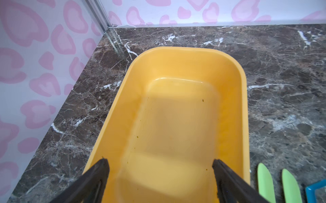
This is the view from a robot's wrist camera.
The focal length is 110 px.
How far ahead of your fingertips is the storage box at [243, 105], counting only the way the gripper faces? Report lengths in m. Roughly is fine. 0.05 m
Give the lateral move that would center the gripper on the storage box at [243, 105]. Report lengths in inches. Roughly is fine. Right: 4 in
